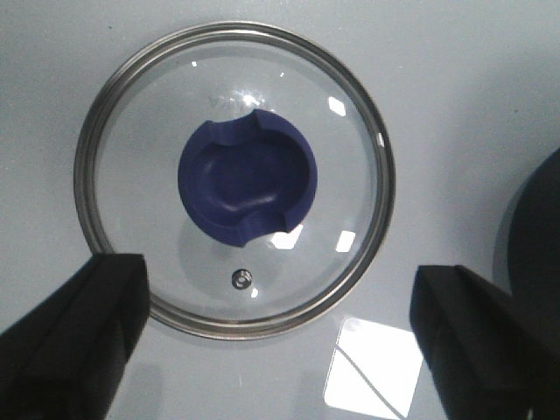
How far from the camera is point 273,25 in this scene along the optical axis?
0.823ft

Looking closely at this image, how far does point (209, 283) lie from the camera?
0.244 meters

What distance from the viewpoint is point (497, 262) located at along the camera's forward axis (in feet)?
0.867

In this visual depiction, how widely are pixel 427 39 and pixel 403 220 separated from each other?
4.39 inches

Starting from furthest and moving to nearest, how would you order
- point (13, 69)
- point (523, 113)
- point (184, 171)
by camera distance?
point (523, 113) → point (13, 69) → point (184, 171)

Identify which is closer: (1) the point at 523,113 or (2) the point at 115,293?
(2) the point at 115,293

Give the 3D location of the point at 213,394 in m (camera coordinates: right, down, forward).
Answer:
(-0.038, 0.115, 0.244)

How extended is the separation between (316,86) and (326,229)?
85 millimetres

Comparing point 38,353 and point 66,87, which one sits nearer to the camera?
point 38,353

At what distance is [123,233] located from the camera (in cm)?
23.8

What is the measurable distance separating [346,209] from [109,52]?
6.35 inches

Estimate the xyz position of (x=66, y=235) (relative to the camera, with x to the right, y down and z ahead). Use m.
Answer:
(-0.116, 0.025, 0.236)

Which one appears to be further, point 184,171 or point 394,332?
point 394,332

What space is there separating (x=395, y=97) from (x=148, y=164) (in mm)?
150

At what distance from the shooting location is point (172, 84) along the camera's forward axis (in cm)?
24.3

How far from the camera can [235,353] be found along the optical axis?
24.6cm

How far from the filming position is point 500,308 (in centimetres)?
8.4

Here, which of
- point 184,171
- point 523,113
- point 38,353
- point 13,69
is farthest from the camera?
point 523,113

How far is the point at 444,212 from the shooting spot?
261 millimetres

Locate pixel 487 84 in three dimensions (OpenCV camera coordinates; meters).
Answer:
(0.128, -0.065, 0.267)

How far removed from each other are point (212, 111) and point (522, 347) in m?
0.202

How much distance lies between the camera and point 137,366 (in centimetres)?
23.9

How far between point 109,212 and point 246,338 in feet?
0.338
